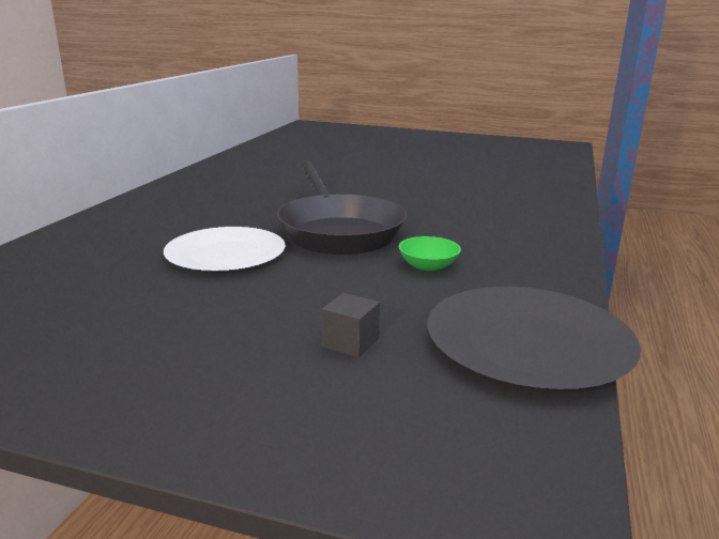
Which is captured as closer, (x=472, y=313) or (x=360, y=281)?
(x=472, y=313)

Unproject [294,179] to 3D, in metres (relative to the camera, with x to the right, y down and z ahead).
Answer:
(-0.158, -0.221, 1.536)

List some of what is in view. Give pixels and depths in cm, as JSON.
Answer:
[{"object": "plate", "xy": [224, 248], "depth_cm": 110.0}, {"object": "pan", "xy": [340, 220], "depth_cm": 124.5}, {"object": "bowl", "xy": [430, 251], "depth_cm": 108.1}]

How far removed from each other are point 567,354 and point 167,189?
998 millimetres

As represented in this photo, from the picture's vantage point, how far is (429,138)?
2.01 m

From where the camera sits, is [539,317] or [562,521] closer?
[562,521]

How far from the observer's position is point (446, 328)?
2.705 ft

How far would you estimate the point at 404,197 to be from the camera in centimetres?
141.1

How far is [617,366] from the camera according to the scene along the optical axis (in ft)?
2.43

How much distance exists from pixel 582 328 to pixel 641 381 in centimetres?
120.8

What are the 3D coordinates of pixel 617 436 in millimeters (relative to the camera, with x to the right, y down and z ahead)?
(268, 174, 645)

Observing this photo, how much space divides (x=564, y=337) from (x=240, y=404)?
429 millimetres

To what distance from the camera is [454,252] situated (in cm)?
105.1

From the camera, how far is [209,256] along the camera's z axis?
3.502ft

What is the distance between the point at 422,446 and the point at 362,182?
0.97 metres

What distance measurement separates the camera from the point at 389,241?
44.66 inches

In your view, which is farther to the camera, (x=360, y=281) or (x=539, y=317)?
(x=360, y=281)

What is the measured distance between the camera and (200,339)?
818 millimetres
